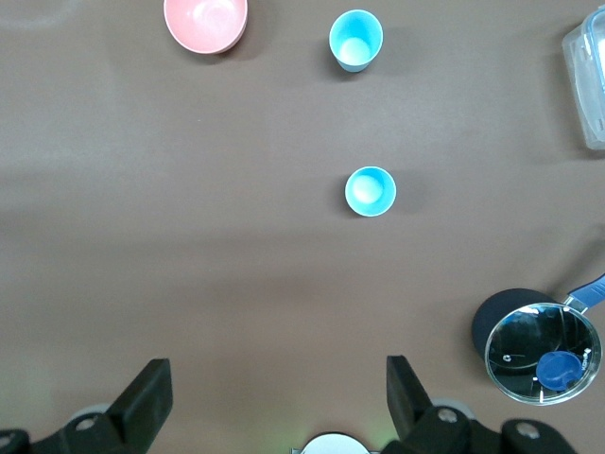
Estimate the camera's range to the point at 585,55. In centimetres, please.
53.5 centimeters
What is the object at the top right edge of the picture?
It is a clear plastic container with a light blue rim, partly out of view.
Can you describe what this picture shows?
A view from above of a plain grey-brown surface with cups, a bowl, a clear container and a small lidded pot on it, and black gripper parts along the bottom edge.
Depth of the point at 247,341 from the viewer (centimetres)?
71.6 centimeters
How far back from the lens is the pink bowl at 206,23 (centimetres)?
61.7 centimeters
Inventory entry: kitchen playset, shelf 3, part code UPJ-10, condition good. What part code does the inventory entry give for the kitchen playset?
The part code given is UPJ-10.
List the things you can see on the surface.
Pink bowl, two light blue cups, clear container, pot with glass lid
